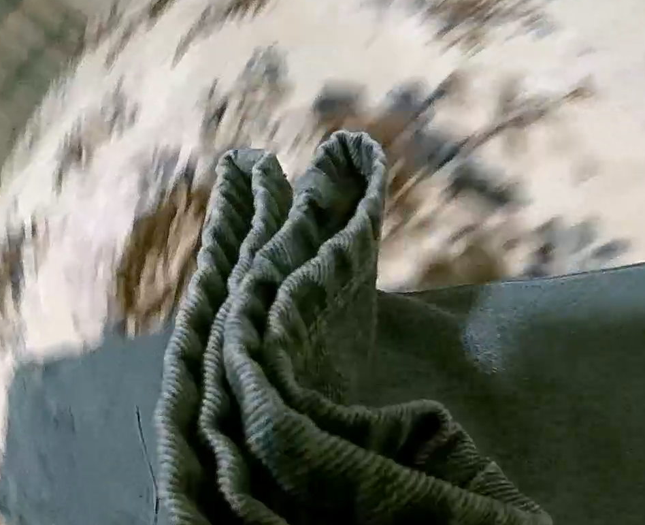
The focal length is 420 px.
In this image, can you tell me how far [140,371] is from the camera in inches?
9.82

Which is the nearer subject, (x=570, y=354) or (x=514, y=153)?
(x=570, y=354)

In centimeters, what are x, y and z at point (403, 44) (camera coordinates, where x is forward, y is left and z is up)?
(29.2, -6.2, 17.2)

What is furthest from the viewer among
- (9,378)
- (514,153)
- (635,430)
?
(9,378)

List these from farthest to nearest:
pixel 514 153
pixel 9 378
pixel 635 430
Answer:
pixel 9 378
pixel 514 153
pixel 635 430

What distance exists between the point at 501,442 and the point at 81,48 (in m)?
1.117

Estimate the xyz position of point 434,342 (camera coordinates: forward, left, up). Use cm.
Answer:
(17.8, -5.0, -3.5)

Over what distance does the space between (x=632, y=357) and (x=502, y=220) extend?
92 mm

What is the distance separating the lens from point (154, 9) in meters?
0.641

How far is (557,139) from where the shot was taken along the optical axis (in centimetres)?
20.0

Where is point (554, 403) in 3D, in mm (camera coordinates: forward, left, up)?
(144, -95, -54)

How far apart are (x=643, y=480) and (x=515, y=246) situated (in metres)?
0.123

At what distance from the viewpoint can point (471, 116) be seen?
0.234m

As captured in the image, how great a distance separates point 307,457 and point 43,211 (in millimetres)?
535

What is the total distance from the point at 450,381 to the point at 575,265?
0.080 meters

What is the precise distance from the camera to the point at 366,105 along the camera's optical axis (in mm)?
276

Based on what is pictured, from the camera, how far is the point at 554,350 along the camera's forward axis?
0.506 feet

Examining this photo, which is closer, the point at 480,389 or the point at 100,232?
the point at 480,389

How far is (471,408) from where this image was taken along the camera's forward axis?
15.8 cm

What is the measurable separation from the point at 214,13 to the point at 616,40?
1.558 feet

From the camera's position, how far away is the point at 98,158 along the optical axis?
1.417ft

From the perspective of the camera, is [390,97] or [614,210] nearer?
[614,210]

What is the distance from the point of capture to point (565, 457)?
0.434 feet
